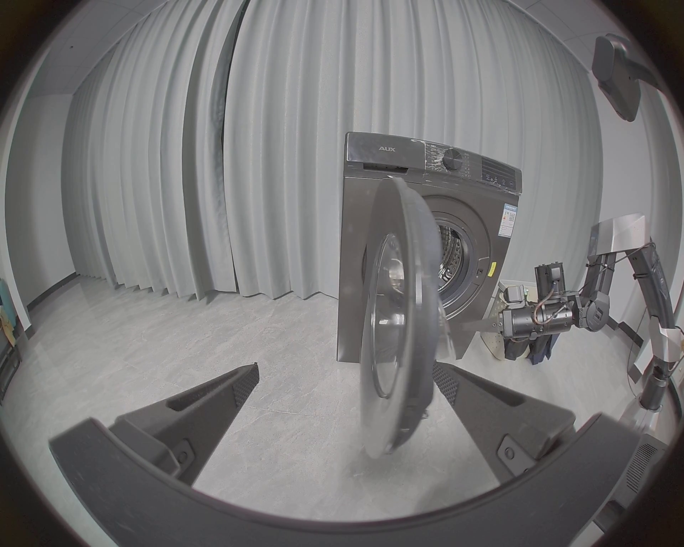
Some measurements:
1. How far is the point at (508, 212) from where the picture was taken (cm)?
46.2cm
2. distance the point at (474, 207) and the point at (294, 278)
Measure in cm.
100.3cm
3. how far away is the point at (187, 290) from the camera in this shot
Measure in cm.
100.2cm
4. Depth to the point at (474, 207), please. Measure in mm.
466mm
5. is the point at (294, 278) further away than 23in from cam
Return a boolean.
True
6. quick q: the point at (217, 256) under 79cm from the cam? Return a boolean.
False
